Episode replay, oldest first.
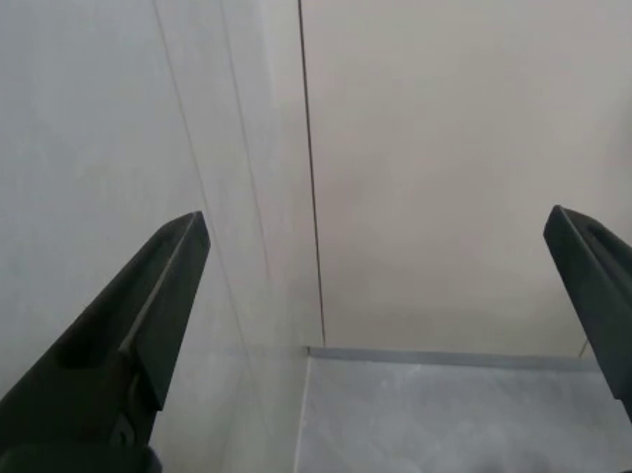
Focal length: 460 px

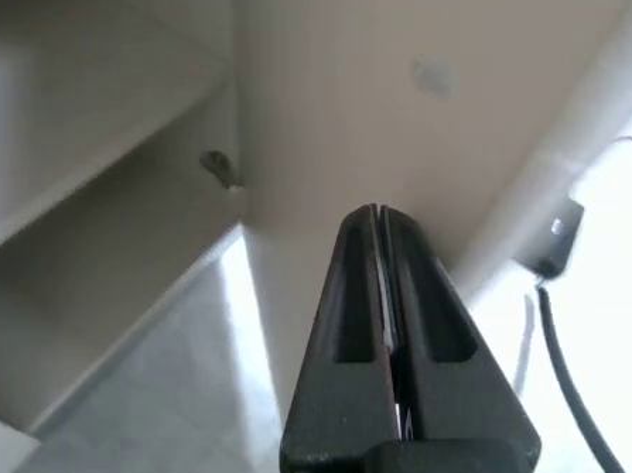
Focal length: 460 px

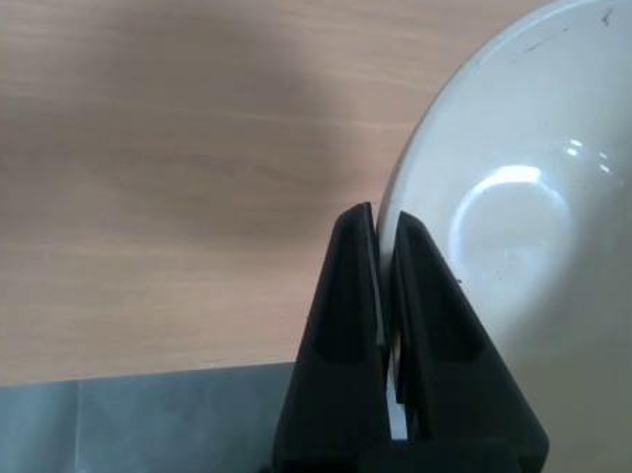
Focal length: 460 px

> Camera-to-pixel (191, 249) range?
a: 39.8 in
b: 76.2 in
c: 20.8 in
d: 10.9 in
d: 10.9 in
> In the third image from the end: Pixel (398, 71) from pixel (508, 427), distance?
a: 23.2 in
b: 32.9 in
a: 23.2 in
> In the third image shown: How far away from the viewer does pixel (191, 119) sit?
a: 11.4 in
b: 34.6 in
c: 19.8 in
a: 11.4 in
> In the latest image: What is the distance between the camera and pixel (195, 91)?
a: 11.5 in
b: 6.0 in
a: 11.5 in
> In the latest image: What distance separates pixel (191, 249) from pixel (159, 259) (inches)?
0.7 in
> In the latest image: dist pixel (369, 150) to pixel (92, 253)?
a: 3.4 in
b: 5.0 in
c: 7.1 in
c: 7.1 in
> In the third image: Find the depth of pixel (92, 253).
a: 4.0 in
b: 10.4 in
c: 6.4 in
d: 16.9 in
b: 10.4 in
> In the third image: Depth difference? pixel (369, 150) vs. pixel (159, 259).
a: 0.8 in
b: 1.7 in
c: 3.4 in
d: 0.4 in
b: 1.7 in
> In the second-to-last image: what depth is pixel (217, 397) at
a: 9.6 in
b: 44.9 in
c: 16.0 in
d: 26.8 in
d: 26.8 in
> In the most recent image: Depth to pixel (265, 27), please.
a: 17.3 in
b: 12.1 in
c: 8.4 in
b: 12.1 in
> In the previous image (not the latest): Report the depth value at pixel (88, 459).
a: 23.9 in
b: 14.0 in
a: 23.9 in
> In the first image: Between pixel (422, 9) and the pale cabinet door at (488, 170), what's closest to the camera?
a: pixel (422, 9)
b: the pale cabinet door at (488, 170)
a: pixel (422, 9)
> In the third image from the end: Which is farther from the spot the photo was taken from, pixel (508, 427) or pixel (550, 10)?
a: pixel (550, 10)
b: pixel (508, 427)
b: pixel (508, 427)
